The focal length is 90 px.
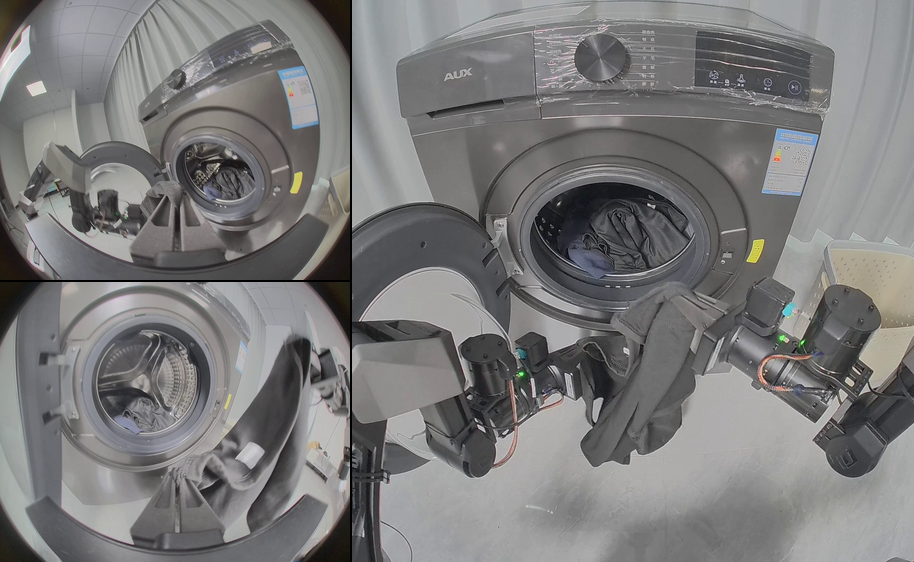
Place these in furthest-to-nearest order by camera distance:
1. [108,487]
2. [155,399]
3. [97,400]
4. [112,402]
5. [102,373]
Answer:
[155,399]
[112,402]
[102,373]
[108,487]
[97,400]

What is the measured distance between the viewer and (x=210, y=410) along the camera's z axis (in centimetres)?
29.6

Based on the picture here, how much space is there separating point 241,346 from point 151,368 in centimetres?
38.6

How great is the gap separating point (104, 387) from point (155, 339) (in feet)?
1.09

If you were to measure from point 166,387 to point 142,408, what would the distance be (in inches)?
8.45

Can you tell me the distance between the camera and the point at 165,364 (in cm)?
44.7

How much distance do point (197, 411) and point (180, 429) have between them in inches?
3.33

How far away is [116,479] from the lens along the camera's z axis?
229 millimetres

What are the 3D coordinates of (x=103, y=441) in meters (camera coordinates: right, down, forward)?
(-0.160, 0.045, 0.177)

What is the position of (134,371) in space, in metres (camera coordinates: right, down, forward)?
(-0.185, -0.226, 0.378)

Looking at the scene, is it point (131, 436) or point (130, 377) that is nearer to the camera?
point (131, 436)

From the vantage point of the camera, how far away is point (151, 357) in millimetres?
391

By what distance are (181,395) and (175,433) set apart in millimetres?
307

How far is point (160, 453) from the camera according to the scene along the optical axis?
274 mm

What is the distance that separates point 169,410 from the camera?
567mm

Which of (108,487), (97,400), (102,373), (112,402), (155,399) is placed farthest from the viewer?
(155,399)

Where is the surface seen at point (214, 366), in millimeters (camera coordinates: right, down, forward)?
(115, -158, 237)

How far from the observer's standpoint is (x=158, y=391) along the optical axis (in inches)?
18.83

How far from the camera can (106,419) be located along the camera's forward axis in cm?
21.1

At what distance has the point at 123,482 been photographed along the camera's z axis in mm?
248

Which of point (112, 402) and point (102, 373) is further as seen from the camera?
point (112, 402)

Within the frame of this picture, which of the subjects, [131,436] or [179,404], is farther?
[179,404]

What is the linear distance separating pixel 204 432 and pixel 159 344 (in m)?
0.46
